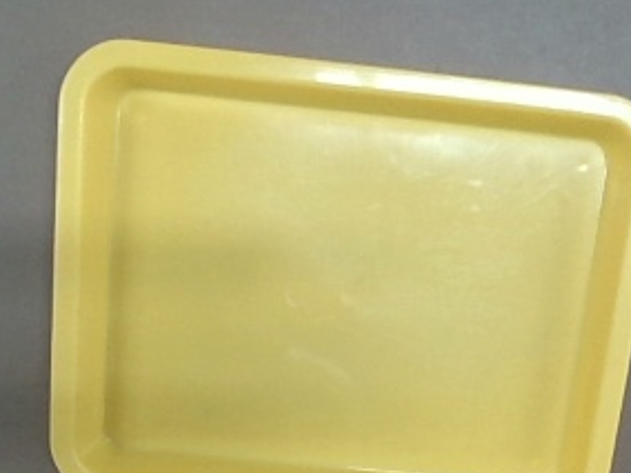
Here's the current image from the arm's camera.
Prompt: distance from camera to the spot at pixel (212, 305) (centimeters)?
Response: Its depth is about 52.2 cm.

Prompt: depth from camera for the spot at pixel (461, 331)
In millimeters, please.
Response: Close to 517 mm.

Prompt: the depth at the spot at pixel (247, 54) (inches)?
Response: Roughly 19.3 in from the viewpoint.

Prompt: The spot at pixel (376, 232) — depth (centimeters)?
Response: The spot at pixel (376, 232) sits about 51.4 cm away.

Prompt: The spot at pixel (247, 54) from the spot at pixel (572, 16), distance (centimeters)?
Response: It comes to 18.4 cm.

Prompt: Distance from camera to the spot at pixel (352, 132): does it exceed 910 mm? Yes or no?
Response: no

